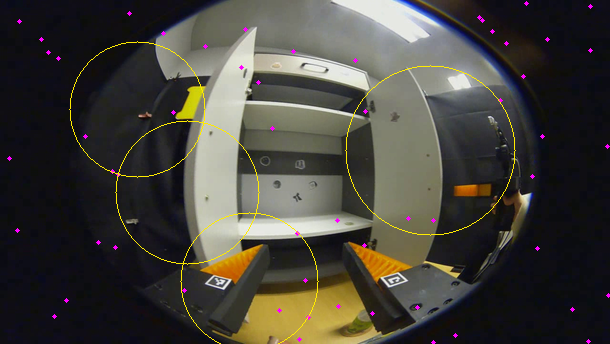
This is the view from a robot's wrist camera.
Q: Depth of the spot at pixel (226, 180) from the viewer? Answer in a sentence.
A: The spot at pixel (226, 180) lies at roughly 11.2in from the camera.
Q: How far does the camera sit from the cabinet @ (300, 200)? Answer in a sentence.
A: The camera's distance to the cabinet @ (300, 200) comes out to 27.6in.
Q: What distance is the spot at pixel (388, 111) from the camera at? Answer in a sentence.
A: From the lens, the spot at pixel (388, 111) is about 17.0in away.
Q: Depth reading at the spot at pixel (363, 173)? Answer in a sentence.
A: The camera's distance to the spot at pixel (363, 173) comes out to 23.4in.
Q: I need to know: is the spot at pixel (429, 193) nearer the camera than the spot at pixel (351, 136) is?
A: yes
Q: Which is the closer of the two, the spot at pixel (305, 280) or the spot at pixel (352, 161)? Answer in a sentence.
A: Looking at the spot at pixel (305, 280) and the spot at pixel (352, 161), the camera sits closer to the spot at pixel (305, 280).
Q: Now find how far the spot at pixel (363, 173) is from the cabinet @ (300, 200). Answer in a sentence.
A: Measured point to point, the cabinet @ (300, 200) and the spot at pixel (363, 173) are 12.3in apart.
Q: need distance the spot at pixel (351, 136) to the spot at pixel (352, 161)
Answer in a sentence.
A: A straight line from the spot at pixel (351, 136) to the spot at pixel (352, 161) would be 5.2in long.
